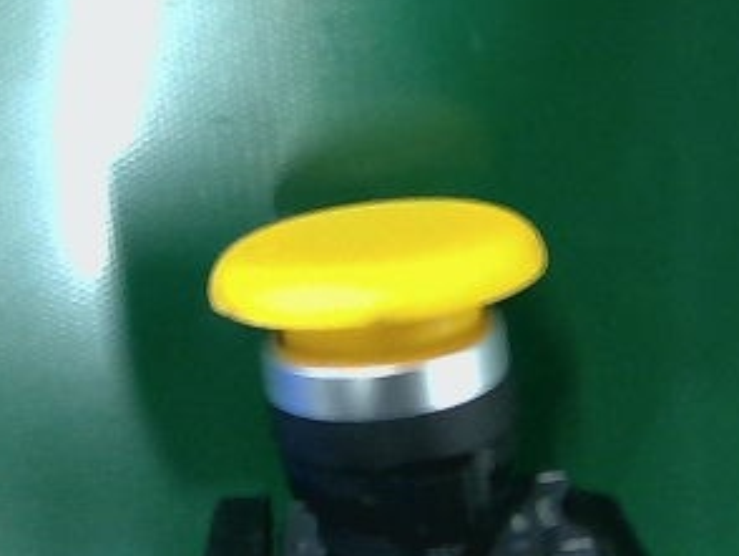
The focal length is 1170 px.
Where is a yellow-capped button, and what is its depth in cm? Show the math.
Pixel: (383, 267)
Endpoints: (209, 296), (547, 248)
Apparent span = sqrt((547 - 209)^2 + (296 - 248)^2) = 341 px
True span ≈ 4.2 cm
Depth = focal length * true span / apparent span = 1170 * 4.2 / 341 = 14.4 cm
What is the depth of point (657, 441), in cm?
17.0
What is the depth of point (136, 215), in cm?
16.4
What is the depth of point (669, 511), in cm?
17.2
